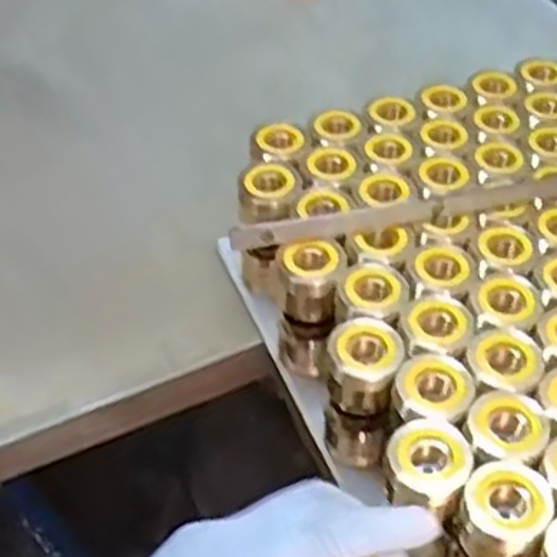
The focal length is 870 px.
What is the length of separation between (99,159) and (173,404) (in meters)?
0.219

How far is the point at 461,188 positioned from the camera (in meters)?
0.550

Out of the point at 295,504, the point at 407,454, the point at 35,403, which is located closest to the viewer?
the point at 295,504

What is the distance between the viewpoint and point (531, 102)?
0.613 m

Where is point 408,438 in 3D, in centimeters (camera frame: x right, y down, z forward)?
(6.4, 7.9, 42.4)

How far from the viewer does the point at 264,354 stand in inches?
23.26

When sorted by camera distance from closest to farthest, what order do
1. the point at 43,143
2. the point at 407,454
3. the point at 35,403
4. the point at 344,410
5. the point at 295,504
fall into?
1. the point at 295,504
2. the point at 407,454
3. the point at 344,410
4. the point at 35,403
5. the point at 43,143

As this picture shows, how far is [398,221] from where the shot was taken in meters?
0.524

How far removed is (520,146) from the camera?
1.918 feet

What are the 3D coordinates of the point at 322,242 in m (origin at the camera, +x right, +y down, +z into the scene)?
(0.026, -0.021, 0.511)

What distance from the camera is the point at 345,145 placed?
578mm

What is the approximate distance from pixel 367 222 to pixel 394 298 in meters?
0.058

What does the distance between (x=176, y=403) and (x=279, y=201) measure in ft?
0.516

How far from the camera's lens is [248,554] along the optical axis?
0.351 m

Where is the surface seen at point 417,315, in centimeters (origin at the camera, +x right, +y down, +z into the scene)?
(7.7, 2.1, 47.6)

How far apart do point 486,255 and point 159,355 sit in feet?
0.711

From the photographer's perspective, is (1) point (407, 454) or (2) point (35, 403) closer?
(1) point (407, 454)

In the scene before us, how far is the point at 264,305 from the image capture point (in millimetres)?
601

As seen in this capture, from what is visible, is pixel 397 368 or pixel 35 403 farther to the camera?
pixel 35 403

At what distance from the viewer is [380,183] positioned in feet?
1.800

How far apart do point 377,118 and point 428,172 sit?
66 mm

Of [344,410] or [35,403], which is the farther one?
[35,403]

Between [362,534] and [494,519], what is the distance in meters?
0.082
